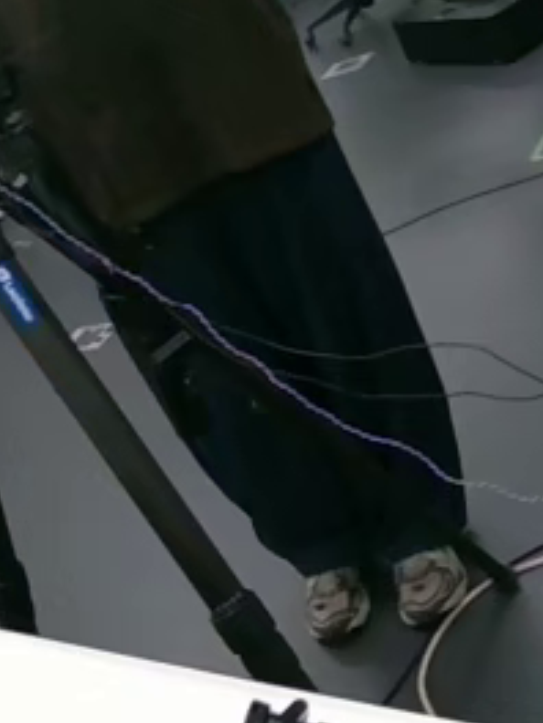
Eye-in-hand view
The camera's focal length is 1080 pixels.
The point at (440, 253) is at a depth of 2.82 m.
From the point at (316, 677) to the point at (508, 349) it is 0.88 m.
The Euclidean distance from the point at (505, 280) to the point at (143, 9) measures 1.54 m.
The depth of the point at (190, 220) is 1.30 m.
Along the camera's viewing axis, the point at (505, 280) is 2.54 m out.
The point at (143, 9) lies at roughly 1.16 m from the camera.
